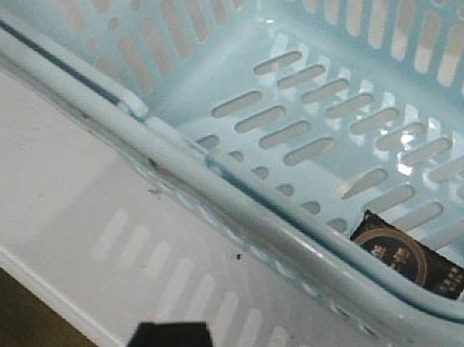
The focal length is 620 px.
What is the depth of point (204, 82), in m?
0.46
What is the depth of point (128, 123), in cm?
22.9
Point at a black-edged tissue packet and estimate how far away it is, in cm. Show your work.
Pixel: (415, 261)
Opposite edges: (360, 226), (463, 290)
Apparent span = sqrt((463 - 360)**2 + (290 - 226)**2) = 121 px
Physical span ~ 7.1 cm
Depth = focal length * physical span / apparent span = 620 * 7.1 / 121 = 36.4 cm
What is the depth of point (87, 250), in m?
0.41
